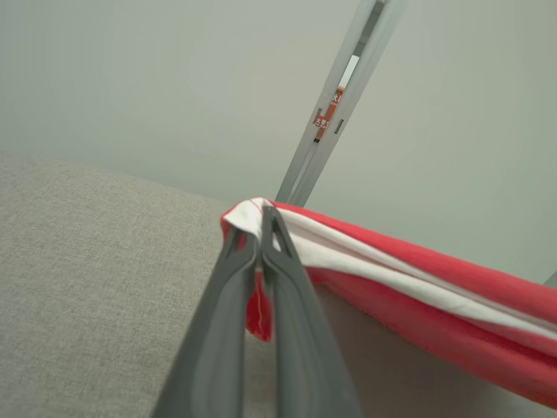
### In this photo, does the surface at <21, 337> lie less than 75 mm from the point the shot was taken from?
no

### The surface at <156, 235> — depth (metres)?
About 0.284 m.

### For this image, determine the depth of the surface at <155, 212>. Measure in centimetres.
Approximately 31.7 cm.

